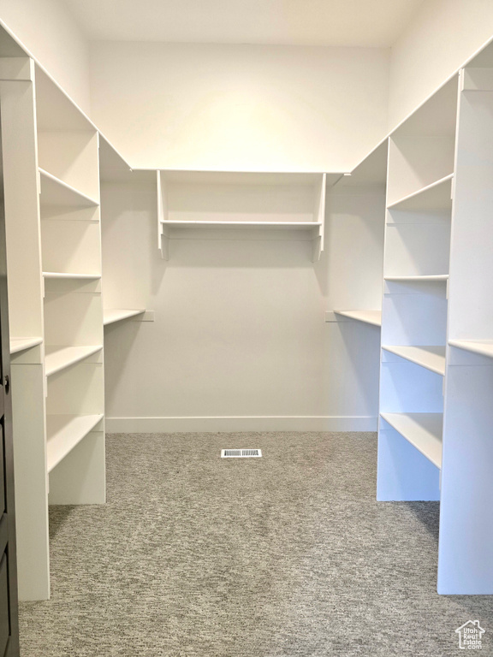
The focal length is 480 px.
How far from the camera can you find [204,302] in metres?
3.69

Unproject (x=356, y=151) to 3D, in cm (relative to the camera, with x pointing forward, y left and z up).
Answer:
(356, -82, 132)

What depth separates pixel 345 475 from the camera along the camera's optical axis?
292 cm

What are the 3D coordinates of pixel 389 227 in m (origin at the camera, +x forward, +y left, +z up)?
(2.46, -0.74, 0.53)

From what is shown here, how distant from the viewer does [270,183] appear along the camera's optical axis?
3502mm

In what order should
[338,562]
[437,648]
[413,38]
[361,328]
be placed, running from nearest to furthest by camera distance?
[437,648] < [338,562] < [413,38] < [361,328]

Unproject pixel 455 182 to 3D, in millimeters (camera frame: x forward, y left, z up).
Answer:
(1709, -752, 525)

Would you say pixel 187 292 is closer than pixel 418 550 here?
No

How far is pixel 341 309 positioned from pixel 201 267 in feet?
3.71

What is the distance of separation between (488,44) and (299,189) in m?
2.14

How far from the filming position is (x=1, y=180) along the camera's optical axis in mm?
1177

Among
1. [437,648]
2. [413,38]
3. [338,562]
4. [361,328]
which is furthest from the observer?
[361,328]

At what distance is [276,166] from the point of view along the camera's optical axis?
3545 mm

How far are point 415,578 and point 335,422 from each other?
190 cm

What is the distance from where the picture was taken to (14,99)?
5.35ft

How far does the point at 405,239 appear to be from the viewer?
2.47 metres

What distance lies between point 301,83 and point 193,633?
3450 mm

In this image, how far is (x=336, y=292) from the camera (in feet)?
12.1

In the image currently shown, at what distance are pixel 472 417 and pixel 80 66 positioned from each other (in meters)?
3.26

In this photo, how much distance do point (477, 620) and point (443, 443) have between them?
23.8 inches

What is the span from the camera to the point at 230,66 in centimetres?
345

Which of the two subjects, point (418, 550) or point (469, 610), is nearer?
point (469, 610)

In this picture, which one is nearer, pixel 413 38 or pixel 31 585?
pixel 31 585
